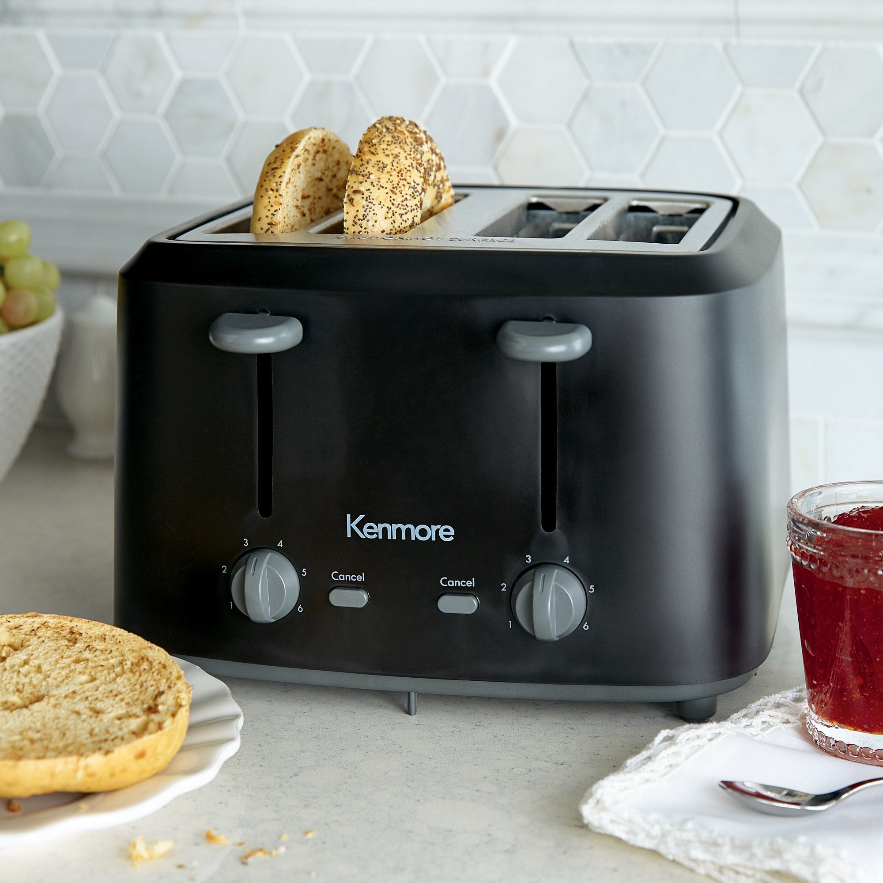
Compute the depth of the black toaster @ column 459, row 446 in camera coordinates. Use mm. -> approximately 717 mm
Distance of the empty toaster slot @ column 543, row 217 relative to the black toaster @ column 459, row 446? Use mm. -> approximately 206 mm
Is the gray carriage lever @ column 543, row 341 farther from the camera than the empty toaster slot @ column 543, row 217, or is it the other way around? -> the empty toaster slot
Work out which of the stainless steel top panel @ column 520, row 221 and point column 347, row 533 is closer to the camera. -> point column 347, row 533
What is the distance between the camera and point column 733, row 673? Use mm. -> approximately 732 mm
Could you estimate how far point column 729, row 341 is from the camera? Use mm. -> approximately 708 mm
